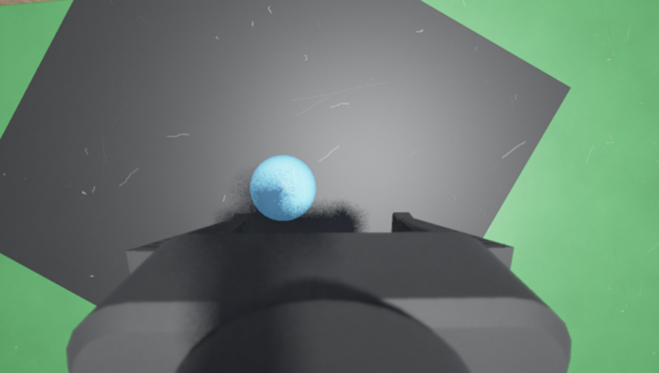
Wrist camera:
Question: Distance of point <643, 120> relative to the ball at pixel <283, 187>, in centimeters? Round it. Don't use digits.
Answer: Thirty-five centimetres

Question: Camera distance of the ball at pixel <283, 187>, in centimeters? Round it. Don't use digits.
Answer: Twenty-six centimetres

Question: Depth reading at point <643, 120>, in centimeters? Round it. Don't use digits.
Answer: Thirty-one centimetres

